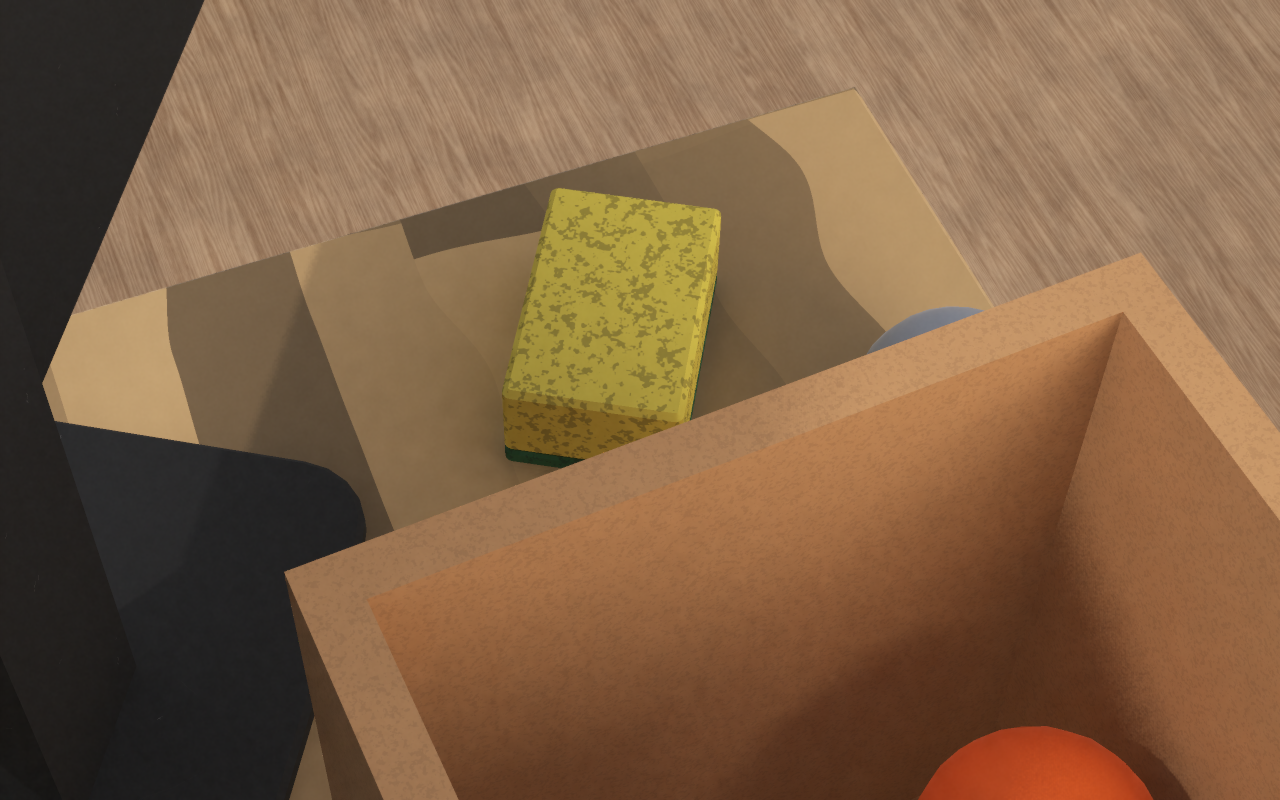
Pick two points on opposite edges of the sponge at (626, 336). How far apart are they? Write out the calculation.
Real size ≈ 5.9 cm
Endpoints: (520, 317), (703, 351)
Size in the image = √((703 − 520)² + (351 − 317)²) = 186 px
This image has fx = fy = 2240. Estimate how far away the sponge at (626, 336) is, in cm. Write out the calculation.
Depth = focal length × real size / size in the image = 2240 × 5.9 / 186 = 71.1 cm
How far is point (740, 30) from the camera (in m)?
2.000
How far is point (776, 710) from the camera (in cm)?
56.6
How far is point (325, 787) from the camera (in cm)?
65.8
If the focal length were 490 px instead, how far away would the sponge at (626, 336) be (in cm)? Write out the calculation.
Depth = focal length × real size / size in the image = 490 × 5.9 / 186 = 15.5 cm
